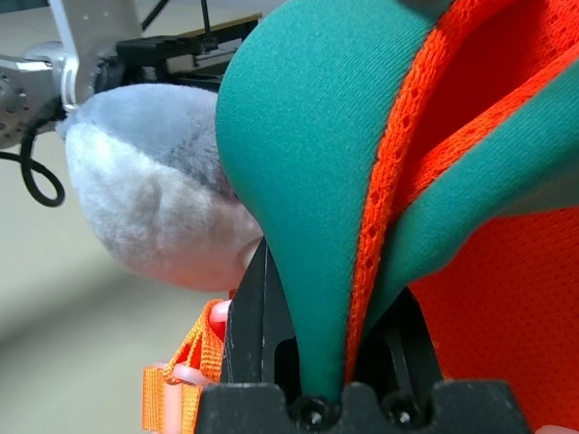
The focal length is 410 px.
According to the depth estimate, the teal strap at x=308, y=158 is 69 mm from the camera.
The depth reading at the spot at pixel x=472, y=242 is 140 mm.
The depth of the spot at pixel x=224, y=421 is 62 mm.
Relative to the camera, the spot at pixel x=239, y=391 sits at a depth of 66 mm.
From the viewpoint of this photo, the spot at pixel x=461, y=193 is 64 mm away.
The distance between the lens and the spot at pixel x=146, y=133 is 141 mm.
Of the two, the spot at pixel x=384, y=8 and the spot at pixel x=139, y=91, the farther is the spot at pixel x=139, y=91.
